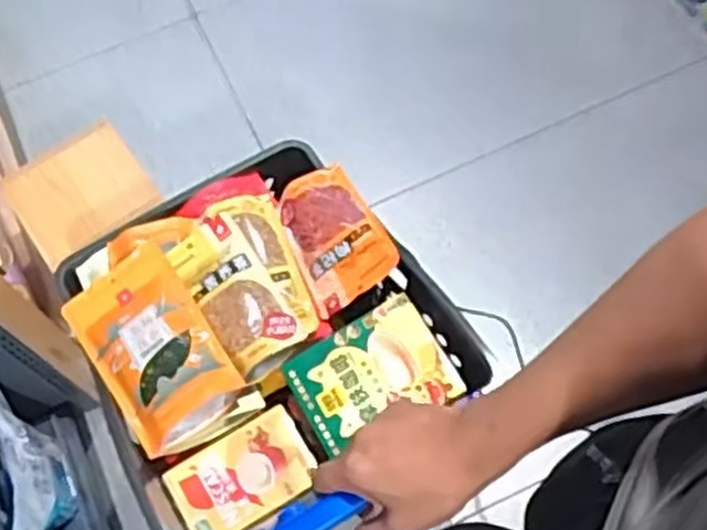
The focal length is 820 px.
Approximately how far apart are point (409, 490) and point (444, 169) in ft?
3.899

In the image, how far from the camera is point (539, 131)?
1.671 metres

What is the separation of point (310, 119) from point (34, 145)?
1.996 ft

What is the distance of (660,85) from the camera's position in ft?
5.562

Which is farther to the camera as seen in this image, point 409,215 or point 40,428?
point 409,215

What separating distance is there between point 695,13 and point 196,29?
1045 mm

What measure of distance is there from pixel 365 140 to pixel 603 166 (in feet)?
1.595

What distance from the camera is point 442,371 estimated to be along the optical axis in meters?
0.895

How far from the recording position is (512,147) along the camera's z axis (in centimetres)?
166.6

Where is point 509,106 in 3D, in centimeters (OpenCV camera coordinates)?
(32.5, -33.0, 171.2)

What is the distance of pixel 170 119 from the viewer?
171.4cm

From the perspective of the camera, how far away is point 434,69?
69.36 inches

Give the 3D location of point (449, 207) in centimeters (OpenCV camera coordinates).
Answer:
(18.6, -11.3, 160.3)

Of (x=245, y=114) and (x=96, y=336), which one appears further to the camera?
(x=245, y=114)

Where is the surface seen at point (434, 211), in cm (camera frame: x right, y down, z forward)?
(15.7, -10.4, 159.4)

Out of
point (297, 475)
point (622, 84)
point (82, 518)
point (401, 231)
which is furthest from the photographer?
point (622, 84)

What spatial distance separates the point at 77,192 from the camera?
3.944 feet

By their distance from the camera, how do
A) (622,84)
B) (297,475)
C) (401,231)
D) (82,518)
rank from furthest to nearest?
1. (622,84)
2. (401,231)
3. (82,518)
4. (297,475)

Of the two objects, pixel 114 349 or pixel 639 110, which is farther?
pixel 639 110

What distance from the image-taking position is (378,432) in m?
0.578

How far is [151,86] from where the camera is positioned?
1.691 metres

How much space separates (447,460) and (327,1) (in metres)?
1.446

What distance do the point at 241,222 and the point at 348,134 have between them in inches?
30.88
